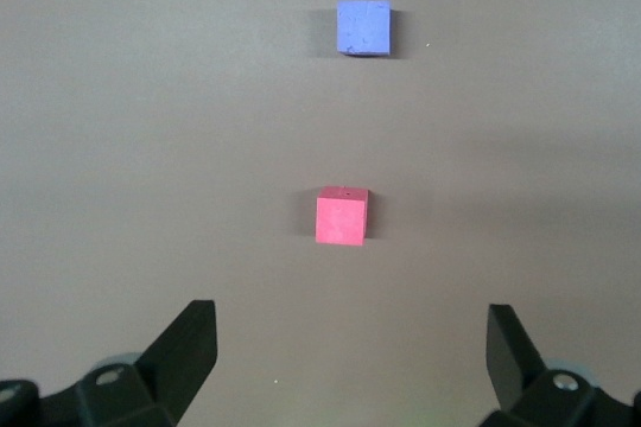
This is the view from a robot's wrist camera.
Operator: For a two-finger grasp, how wide is the purple-blue cube at x=362, y=18? Tell me briefly.
Robot: It's about 6.1 cm across.
